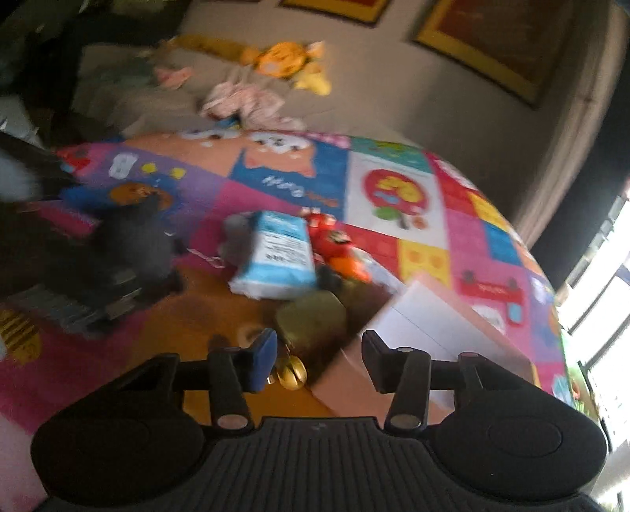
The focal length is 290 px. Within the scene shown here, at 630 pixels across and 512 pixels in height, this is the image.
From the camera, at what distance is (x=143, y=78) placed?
1105 millimetres

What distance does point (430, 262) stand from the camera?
18.35 inches

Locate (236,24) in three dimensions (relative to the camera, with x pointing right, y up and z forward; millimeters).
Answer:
(-554, 1626, 1419)

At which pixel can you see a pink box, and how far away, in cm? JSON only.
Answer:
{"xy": [429, 327], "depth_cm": 34.4}

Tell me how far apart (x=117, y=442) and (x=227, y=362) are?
4.6 cm

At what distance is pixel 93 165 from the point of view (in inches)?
12.24

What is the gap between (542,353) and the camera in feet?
1.38

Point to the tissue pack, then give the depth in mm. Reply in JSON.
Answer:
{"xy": [280, 256], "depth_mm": 276}

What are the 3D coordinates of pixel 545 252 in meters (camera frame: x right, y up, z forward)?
(0.883, 0.053, 0.897)

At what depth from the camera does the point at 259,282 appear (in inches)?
10.22

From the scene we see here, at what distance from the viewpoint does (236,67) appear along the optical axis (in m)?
1.33

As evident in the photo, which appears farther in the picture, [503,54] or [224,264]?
[503,54]

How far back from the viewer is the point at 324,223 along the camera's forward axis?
376 mm

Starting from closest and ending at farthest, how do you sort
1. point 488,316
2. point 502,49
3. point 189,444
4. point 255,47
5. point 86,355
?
point 189,444, point 86,355, point 488,316, point 502,49, point 255,47

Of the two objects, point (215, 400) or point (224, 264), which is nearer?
point (215, 400)

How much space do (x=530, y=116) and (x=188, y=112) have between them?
62.14 inches

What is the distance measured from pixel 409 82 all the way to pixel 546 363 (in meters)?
1.35

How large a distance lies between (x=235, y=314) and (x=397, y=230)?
32.7 centimetres

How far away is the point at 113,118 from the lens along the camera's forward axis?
95.7 cm
